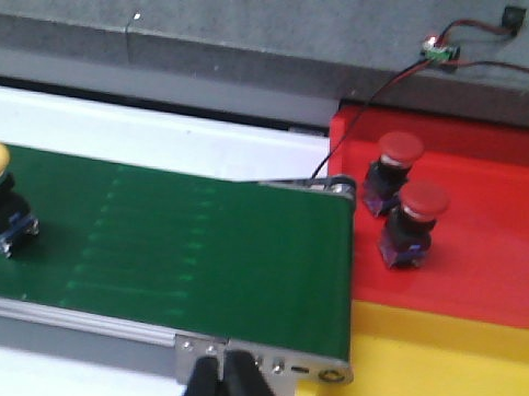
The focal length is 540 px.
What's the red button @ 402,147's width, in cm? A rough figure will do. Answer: 4 cm
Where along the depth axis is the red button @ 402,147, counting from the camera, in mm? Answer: 460 mm
